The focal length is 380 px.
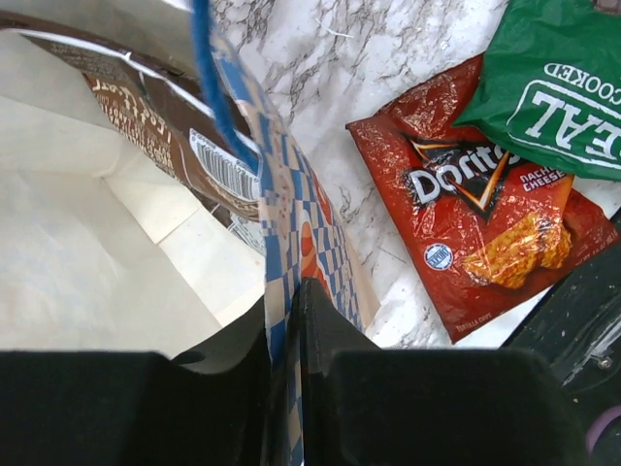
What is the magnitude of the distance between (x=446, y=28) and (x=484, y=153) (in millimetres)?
119

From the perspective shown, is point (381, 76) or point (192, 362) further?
point (381, 76)

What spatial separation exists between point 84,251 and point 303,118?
0.223 metres

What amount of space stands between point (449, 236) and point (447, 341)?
0.114 meters

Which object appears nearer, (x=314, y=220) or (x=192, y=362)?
(x=192, y=362)

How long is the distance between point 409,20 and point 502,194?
17.8 centimetres

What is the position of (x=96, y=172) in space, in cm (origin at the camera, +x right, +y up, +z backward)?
(-20.8, 6.3, -36.1)

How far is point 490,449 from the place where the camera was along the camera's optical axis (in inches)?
1.11

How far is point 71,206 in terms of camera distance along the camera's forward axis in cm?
31.8

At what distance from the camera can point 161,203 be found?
396mm

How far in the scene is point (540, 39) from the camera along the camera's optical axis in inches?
12.08

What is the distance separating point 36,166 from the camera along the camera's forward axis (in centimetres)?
29.4

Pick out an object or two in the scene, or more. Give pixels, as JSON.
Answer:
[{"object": "brown packet", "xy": [147, 116]}]

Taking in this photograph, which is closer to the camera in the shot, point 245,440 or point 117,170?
point 245,440

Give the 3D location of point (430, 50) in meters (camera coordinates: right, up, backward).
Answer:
(0.106, 0.170, -0.344)

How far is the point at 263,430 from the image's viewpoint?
3.16 inches

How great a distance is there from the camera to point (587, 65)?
0.295 metres

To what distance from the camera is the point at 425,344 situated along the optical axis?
0.377m
